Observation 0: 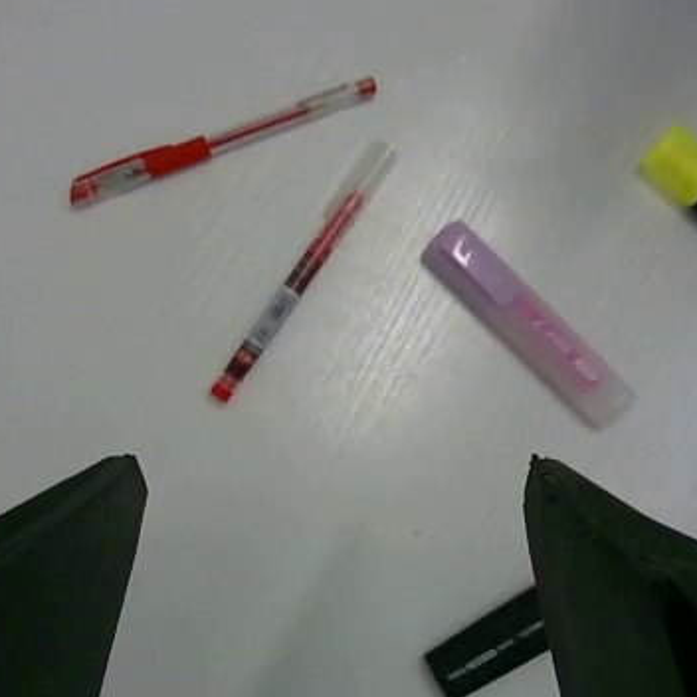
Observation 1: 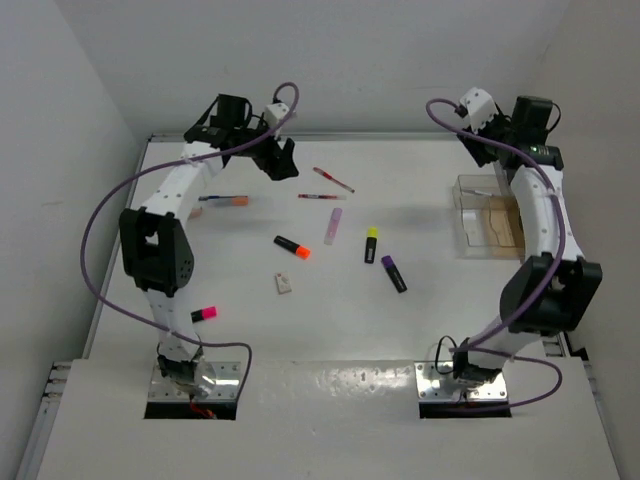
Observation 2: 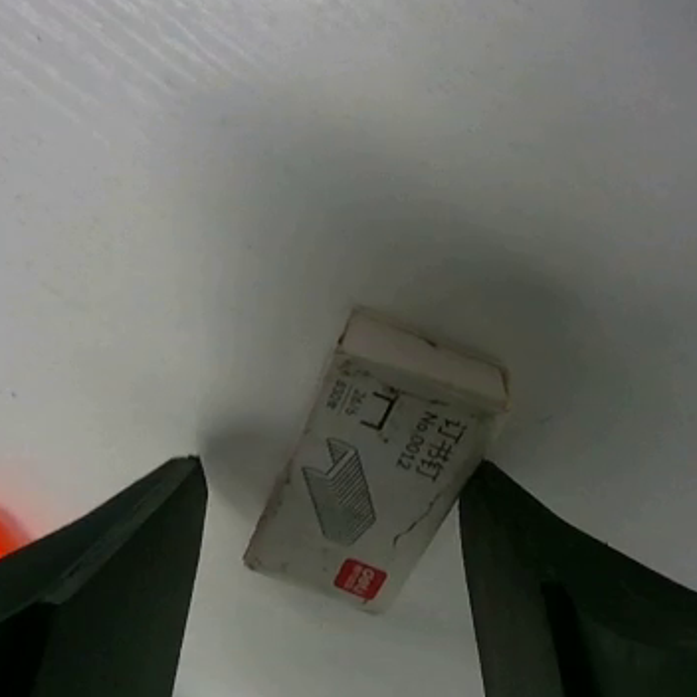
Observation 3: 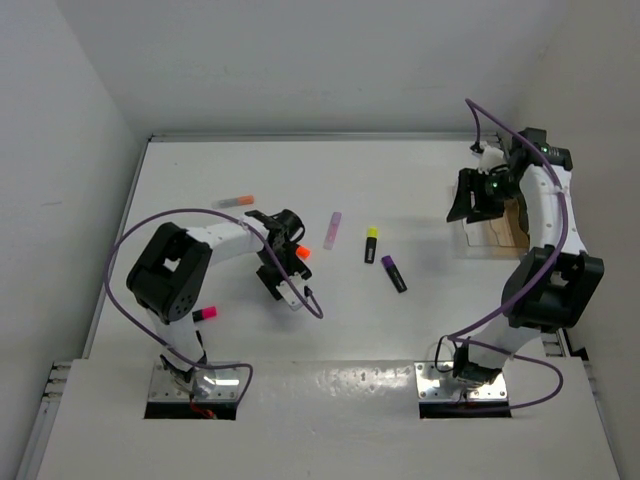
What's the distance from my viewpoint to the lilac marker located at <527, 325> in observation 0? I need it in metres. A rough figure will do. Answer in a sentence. From where the picture was taken, the lilac marker located at <527, 325> in observation 0 is about 0.35 metres away.
